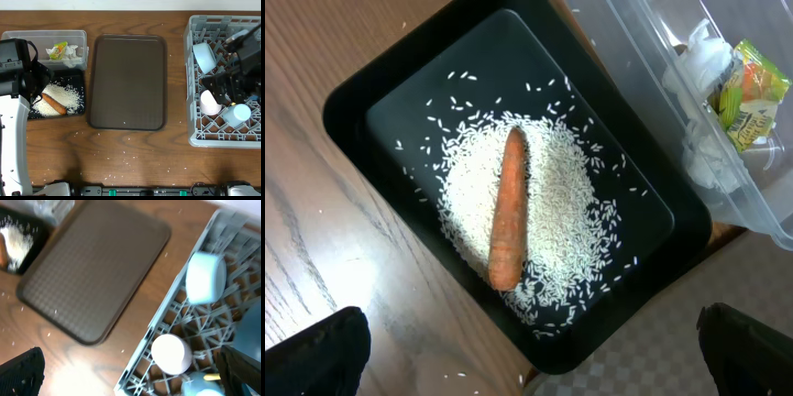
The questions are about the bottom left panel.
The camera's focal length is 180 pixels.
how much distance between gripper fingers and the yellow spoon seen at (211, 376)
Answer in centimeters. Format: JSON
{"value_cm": 32.9}
